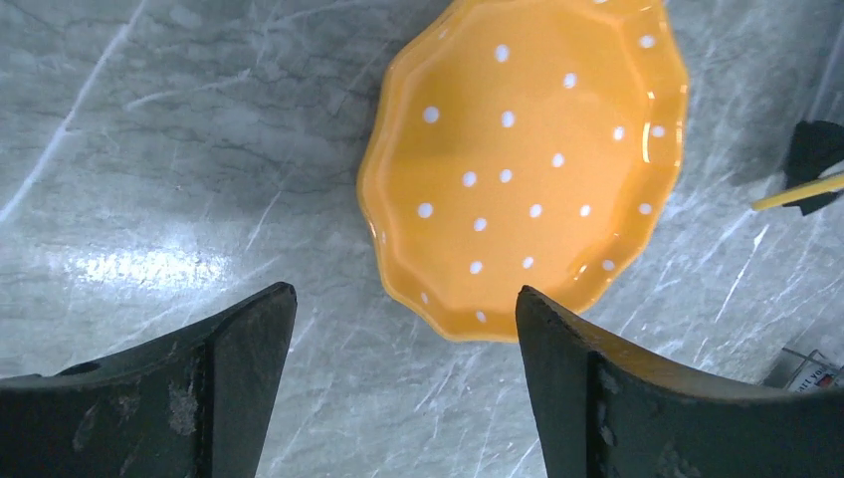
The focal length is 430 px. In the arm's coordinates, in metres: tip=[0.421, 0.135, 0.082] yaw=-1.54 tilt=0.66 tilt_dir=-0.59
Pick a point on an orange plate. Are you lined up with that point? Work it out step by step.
Orange plate: at (520, 169)
Spot straight below the gripper: (349, 229)
Gap right in the image ≈ 0.090 m
Gap up in the image ≈ 0.024 m
Image right, in the arm's axes = (cos(yaw), sin(yaw)) = (cos(-1.54), sin(-1.54)) = (0.031, -1.000)
Image up, in the arm's axes = (-sin(yaw), cos(yaw)) = (1.000, 0.031)
Move = gap right · image right + gap up · image up = 0.090 · (0.031, -1.000) + 0.024 · (1.000, 0.031) = (0.027, -0.089) m
Goal = tip + move = (0.421, 0.135) + (0.027, -0.089) = (0.448, 0.046) m
Length of the move = √(0.027² + (-0.089)²) = 0.093 m
Lined up (within 0.02 m)? 0.093 ≥ 0.02, so no
